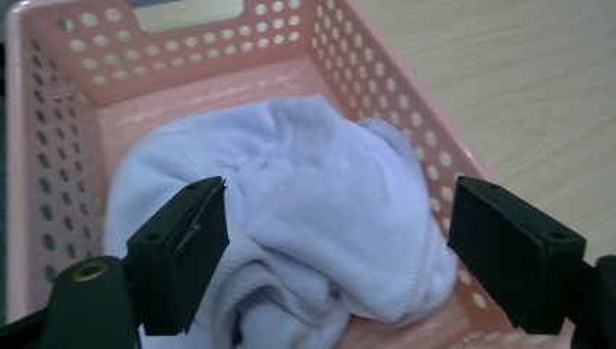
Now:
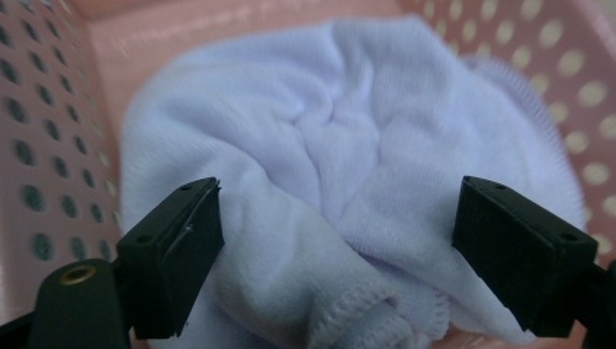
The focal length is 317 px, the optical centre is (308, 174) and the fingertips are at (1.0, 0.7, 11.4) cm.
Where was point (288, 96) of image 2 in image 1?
[235, 151]
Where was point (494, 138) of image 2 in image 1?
[362, 169]
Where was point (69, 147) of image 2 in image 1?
[74, 187]
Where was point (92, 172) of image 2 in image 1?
[87, 205]
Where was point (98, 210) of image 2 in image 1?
[88, 230]
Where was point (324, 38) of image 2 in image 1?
[263, 111]
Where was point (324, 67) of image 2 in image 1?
[263, 130]
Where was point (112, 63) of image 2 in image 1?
[111, 134]
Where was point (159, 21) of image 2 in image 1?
[148, 104]
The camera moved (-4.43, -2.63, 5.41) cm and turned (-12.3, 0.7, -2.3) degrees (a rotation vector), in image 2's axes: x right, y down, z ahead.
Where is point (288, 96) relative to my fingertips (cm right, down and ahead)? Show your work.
Same point in image 1: (235, 151)
Lens distortion: small
With the camera's turn undone = (235, 151) rotated by (12.3, -0.7, 2.3) degrees = (230, 77)
Disparity in x = 230 - 288 = -58 px
Pixels from centre = 230 - 308 = -78 px
Depth = (focal length × move right - pixels from centre × move ahead) / disparity = (317 × (-4.43) - (-78) × 5.41) / (-58) = (-1404.31 - (-421.98)) / (-58) = -982.33 / (-58) = 16.9 cm
Right of the camera = (x - centre x) × depth / focal length = (288 - 308) × 16.9 / 317 = -1.1 cm
Down from the camera = (y - centre y) × depth / focal length = (96 - 174) × 16.9 / 317 = -4.2 cm
From the fingertips = (right, down, depth) - fingertips = (-1.1, -4.2, 16.9) - (1.0, 0.7, 11.4) = (-2.1, -4.9, 5.5) cm
Between the fingers? no
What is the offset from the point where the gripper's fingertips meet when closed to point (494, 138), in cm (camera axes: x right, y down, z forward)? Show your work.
Same point in image 1: (362, 169)
Lens distortion: small
With the camera's turn undone = (362, 169) rotated by (12.3, -0.7, 2.3) degrees = (361, 102)
Disparity in x = 361 - 494 = -133 px
Pixels from centre = 361 - 308 = 53 px
Depth = (focal length × move right - pixels from centre × move ahead) / disparity = (317 × (-4.43) - 53 × 5.41) / (-133) = (-1404.31 - 286.73) / (-133) = -1691.04 / (-133) = 12.7 cm
Right of the camera ≈ 7.6 cm
Down from the camera ≈ -1.5 cm
From the fingertips = (right, down, depth) - fingertips = (7.6, -1.5, 12.7) - (1.0, 0.7, 11.4) = (6.6, -2.2, 1.3) cm
Between the fingers? no
